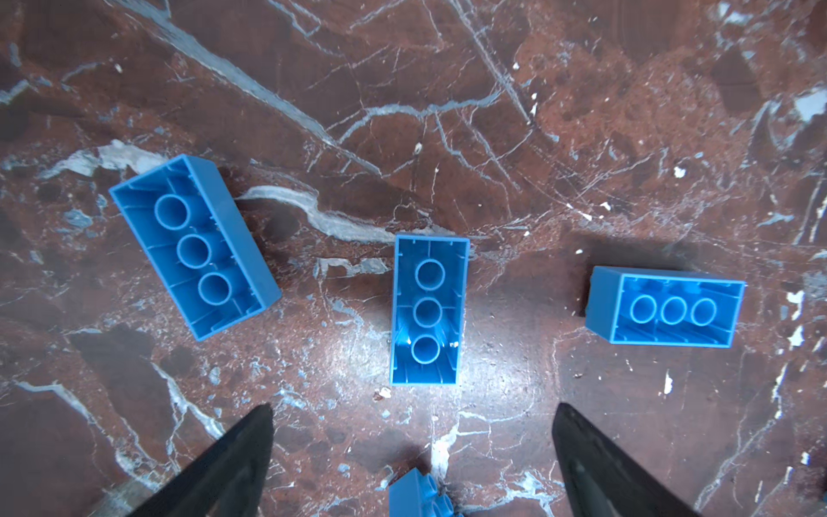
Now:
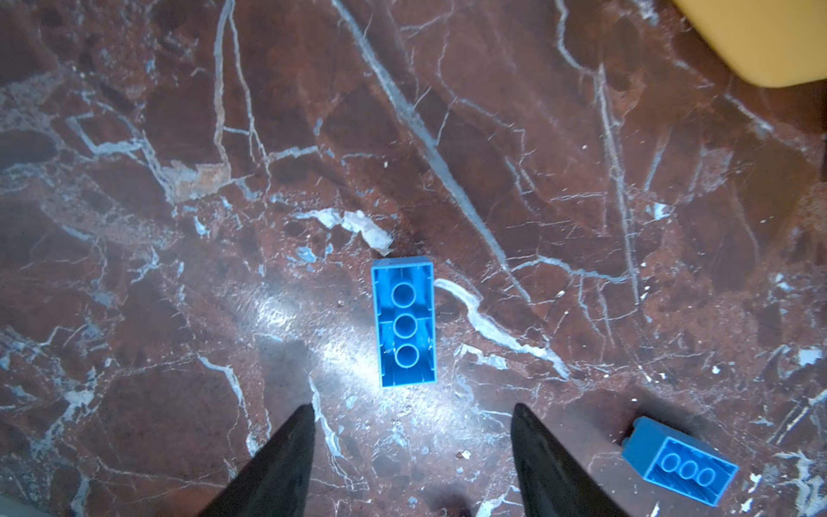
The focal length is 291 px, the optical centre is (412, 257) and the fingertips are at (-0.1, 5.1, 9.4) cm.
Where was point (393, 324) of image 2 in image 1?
[177, 254]
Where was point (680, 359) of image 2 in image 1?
[621, 175]
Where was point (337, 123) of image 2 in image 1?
[35, 40]
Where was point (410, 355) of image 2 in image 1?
[221, 288]
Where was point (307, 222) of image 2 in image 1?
[60, 179]
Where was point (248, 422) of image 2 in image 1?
[109, 439]
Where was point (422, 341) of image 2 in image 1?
[229, 266]
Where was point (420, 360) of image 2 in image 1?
[235, 290]
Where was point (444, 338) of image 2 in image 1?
[292, 260]
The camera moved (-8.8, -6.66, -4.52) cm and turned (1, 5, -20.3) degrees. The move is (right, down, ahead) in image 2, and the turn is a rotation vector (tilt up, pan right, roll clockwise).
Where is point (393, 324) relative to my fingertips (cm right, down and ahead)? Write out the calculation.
Match in image 1: (177, 254)
Lens distortion: small
Without the rotation = (177, 254) rotated by (-1, -5, 20.3) degrees = (149, 167)
Disparity in x = 149 - 393 = -244 px
Pixels from centre = 149 - 412 = -263 px
Depth = (focal length × move right - pixels from centre × move ahead) / disparity = (291 × (-8.8) - (-263) × (-4.52)) / (-244) = (-2560.8 - 1188.76) / (-244) = -3749.56 / (-244) = 15.4 cm
Right of the camera ≈ -1.0 cm
Down from the camera ≈ 3.3 cm
From the fingertips = (right, down, depth) - fingertips = (-1.0, 3.3, 15.4) - (-0.1, 5.1, 9.4) = (-0.9, -1.8, 6.0) cm
Would the fingertips close on that exact spot? no
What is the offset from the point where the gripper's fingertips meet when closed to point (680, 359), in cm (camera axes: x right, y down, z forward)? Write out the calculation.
Match in image 1: (621, 175)
Lens distortion: small, but non-square pixels can throw off triangulation
Depth by eye ≈ 20.5 cm
Right of the camera ≈ 19.0 cm
Down from the camera ≈ 6.7 cm
From the fingertips = (right, down, depth) - fingertips = (19.0, 6.7, 20.5) - (-0.1, 5.1, 9.4) = (19.1, 1.6, 11.1) cm
Would the fingertips close on that exact spot? no
